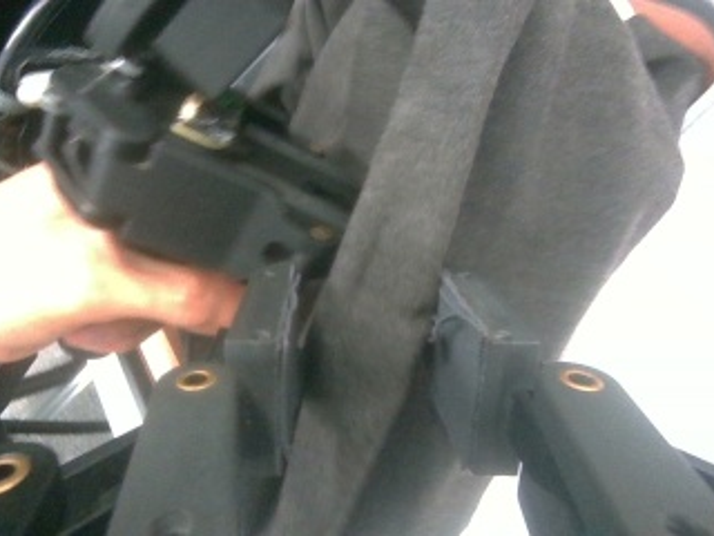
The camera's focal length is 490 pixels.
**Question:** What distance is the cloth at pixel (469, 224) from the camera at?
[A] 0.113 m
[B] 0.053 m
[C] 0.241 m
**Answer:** [A]

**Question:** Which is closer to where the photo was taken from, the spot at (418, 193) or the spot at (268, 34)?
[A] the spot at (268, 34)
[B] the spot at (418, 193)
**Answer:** [B]

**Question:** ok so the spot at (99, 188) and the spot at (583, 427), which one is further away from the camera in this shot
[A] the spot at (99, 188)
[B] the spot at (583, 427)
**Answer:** [A]

